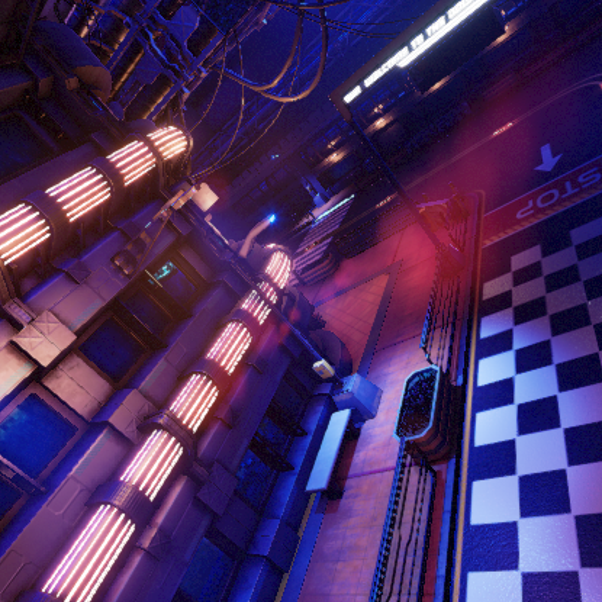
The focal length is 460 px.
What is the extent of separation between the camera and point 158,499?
8.94m

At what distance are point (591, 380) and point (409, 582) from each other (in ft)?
17.6

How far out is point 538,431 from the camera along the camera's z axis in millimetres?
9230

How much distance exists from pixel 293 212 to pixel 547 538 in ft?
131

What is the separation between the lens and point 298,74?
117ft

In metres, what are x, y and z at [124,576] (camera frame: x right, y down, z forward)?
(-3.16, 4.93, 8.28)

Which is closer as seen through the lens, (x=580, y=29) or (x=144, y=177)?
(x=144, y=177)

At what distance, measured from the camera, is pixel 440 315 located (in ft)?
48.2

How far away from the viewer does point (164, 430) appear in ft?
29.4

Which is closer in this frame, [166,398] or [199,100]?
[166,398]

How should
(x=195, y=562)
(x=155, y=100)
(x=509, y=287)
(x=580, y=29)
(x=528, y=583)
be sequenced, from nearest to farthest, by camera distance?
1. (x=528, y=583)
2. (x=195, y=562)
3. (x=509, y=287)
4. (x=155, y=100)
5. (x=580, y=29)

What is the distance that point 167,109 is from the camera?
18426 millimetres

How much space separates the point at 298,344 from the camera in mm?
13876

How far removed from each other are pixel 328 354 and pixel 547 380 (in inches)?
292

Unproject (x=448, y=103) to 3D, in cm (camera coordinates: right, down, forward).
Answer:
(1131, -1504, 3547)

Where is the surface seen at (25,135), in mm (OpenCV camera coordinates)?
(-6422, -3849, 11001)

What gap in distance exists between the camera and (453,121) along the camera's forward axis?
107ft

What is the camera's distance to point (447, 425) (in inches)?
410

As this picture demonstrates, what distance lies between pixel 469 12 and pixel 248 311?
9580 mm

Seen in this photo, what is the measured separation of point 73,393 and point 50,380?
0.50 metres

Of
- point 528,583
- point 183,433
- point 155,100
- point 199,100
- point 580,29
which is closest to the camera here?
point 528,583

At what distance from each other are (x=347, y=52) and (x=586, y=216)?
27.4 metres

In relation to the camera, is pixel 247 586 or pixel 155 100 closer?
pixel 247 586
